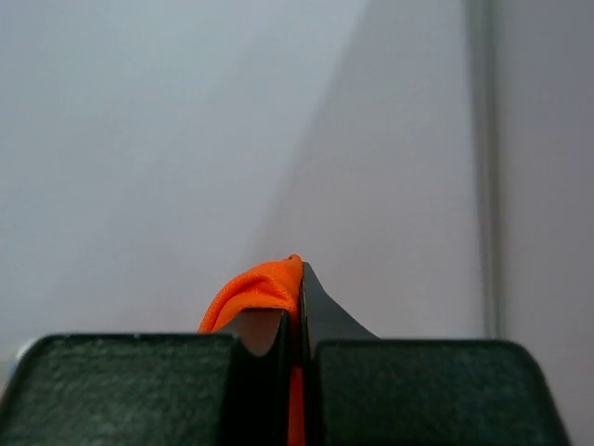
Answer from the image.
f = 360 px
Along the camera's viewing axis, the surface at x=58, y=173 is 563mm out.
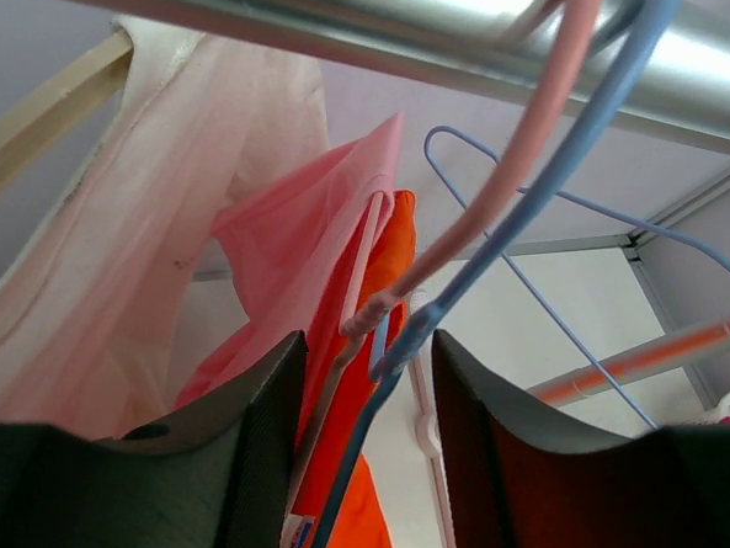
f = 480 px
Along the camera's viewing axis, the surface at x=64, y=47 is 294mm out.
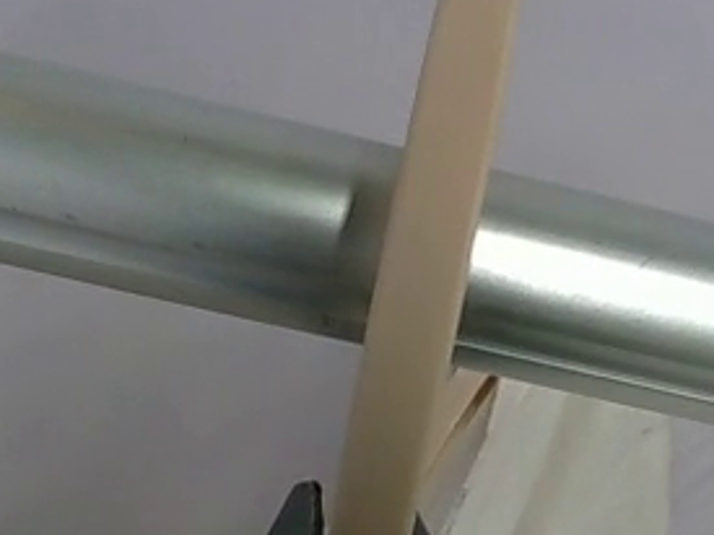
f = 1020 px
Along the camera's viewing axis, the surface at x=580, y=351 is 119mm out.
